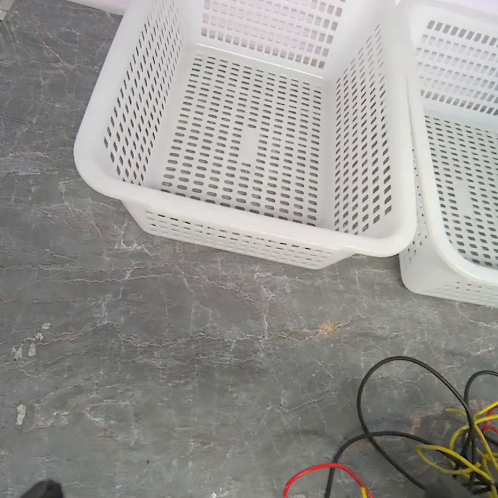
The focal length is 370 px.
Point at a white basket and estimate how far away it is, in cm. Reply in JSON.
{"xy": [239, 136], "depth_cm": 42.6}
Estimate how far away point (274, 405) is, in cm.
32.2
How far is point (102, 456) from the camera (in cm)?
28.4
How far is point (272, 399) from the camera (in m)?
0.32
